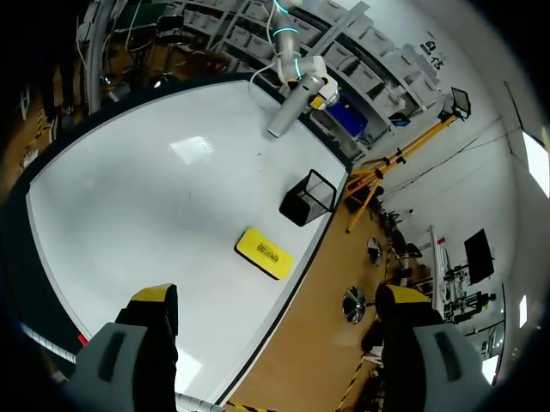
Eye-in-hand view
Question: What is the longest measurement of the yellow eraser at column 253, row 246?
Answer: 11cm.

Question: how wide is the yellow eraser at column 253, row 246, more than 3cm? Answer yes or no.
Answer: Yes.

